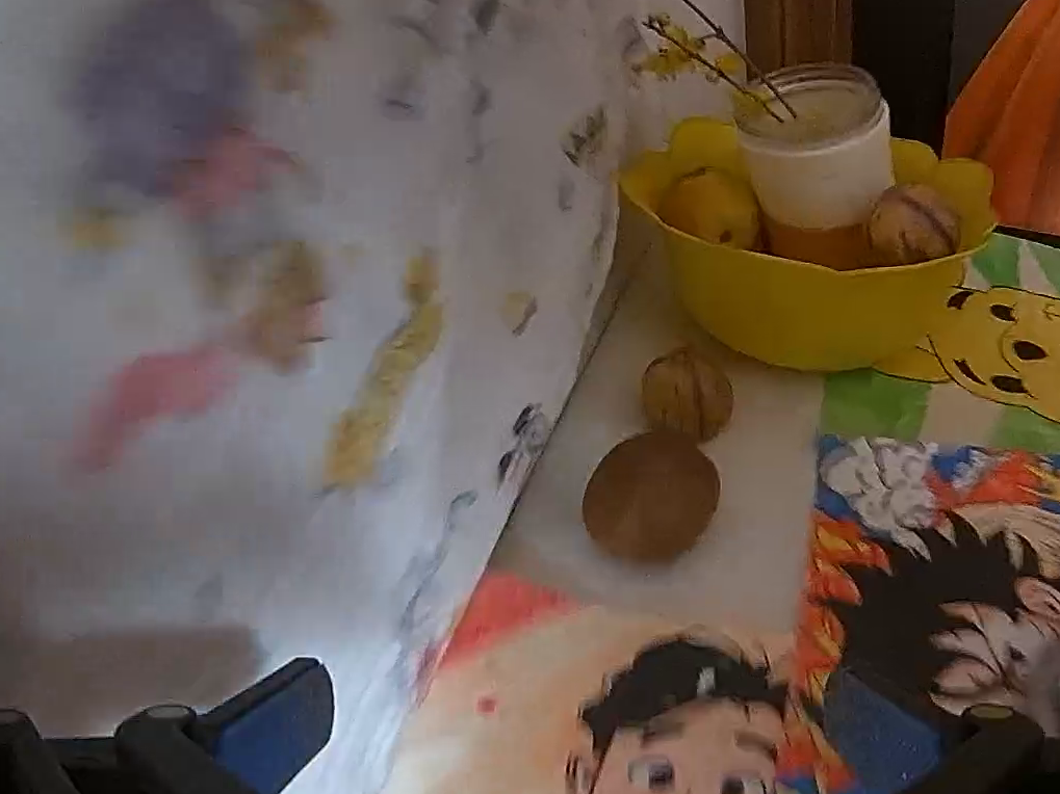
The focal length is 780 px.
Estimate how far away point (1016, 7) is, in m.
0.529
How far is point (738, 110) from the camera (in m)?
0.361
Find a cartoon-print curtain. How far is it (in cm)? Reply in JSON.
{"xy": [154, 174], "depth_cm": 10.8}
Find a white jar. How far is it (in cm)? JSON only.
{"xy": [821, 156], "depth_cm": 33.9}
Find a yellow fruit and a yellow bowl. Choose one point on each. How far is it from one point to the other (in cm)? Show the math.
Yellow fruit: at (709, 203), depth ≈ 38.9 cm
Yellow bowl: at (821, 298), depth ≈ 35.6 cm
Offset across the image ≈ 7.6 cm
Depth offset = 38.9 − 35.6 = 3.3 cm
Distance = √(offset across the image² + depth offset²) = √(7.6² + 3.3²) = 8.3 cm
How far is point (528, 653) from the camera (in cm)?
31.9
